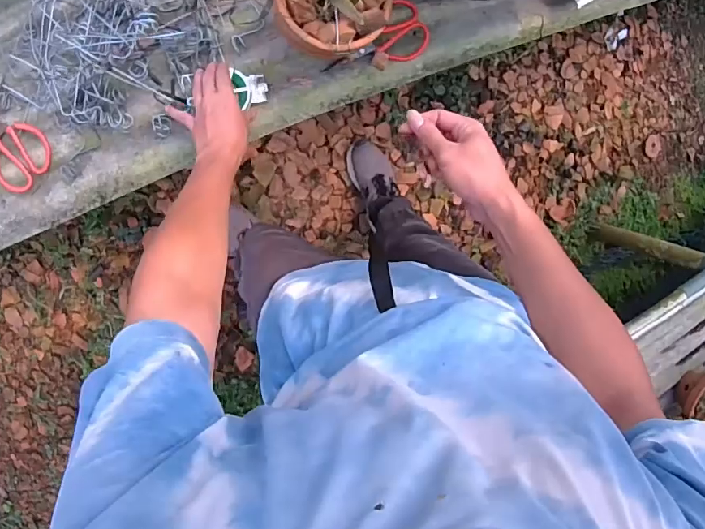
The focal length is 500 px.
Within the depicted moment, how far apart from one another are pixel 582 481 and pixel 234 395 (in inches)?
49.36

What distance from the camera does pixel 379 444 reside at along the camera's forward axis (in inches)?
10.37

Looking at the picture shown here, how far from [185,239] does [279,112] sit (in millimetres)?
363

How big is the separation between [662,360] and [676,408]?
0.133m

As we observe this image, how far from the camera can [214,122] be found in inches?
23.73

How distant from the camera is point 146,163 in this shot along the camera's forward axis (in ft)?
2.287

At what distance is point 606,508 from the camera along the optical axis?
218 millimetres

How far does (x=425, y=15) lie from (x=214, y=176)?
0.446m

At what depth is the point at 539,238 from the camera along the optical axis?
0.453 metres

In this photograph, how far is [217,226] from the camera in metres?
0.497

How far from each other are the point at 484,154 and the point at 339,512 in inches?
15.08

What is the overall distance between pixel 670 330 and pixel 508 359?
0.848 metres

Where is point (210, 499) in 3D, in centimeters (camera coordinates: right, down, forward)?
(-7.1, 12.7, 23.7)

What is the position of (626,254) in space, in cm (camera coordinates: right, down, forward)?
(97.6, -0.4, 158.7)

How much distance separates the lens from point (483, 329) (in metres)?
0.435

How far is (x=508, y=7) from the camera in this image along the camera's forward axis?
766 millimetres

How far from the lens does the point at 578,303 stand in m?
0.423

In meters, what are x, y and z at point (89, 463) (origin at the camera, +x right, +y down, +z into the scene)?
(-0.151, 0.124, 0.250)
